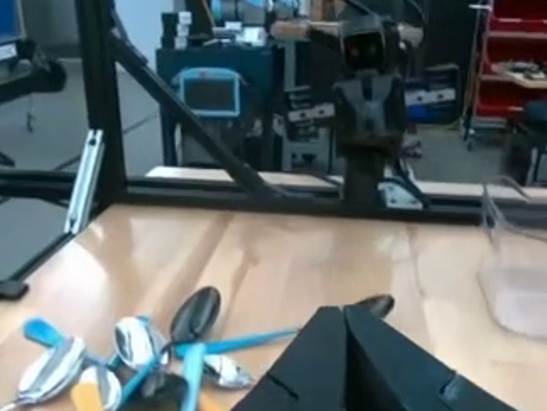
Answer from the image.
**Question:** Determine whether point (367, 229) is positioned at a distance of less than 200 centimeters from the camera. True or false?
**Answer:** True

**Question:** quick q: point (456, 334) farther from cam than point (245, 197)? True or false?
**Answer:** False

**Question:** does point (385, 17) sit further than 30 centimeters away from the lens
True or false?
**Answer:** True

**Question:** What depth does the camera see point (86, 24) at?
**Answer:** Approx. 69.7 centimeters

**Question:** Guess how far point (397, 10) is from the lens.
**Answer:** Approx. 59.2 centimeters

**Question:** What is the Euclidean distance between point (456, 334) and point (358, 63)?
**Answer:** Approx. 28.4 centimeters

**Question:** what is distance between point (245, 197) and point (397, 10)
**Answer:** Approx. 31.4 centimeters

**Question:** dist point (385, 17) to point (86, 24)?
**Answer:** Approx. 37.3 centimeters

